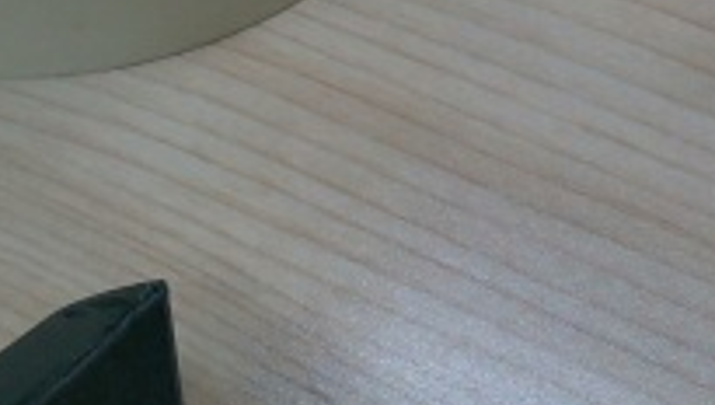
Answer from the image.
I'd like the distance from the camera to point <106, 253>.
11.6 centimeters
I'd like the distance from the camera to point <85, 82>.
13.3 centimeters
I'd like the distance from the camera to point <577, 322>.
10.0 centimeters
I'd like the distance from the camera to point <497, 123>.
11.9 centimeters
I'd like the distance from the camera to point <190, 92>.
13.0 centimeters
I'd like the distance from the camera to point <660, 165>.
11.1 centimeters
